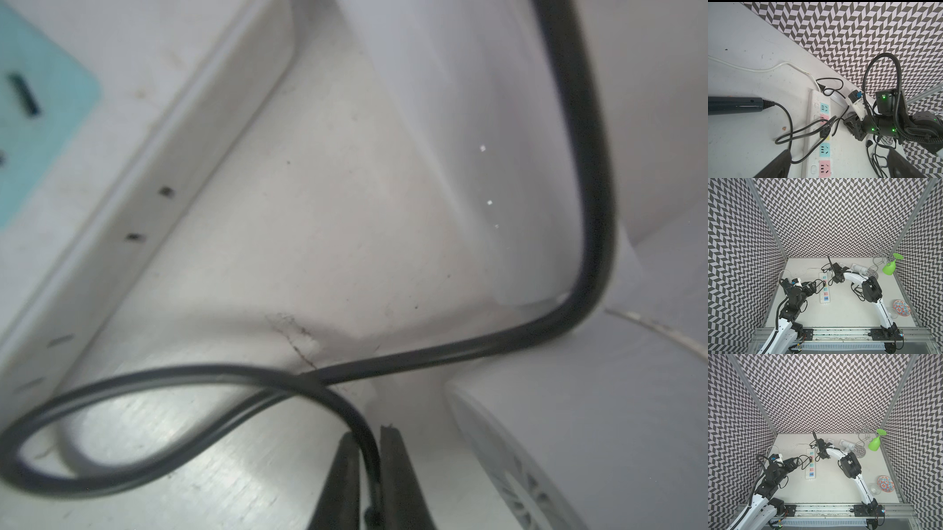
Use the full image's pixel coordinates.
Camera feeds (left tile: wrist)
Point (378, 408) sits 4 inches from the camera.
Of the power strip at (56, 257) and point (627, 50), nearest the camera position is the power strip at (56, 257).
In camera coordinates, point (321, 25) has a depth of 4 inches.
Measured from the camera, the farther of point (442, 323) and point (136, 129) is point (442, 323).
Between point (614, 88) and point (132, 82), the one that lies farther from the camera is point (614, 88).
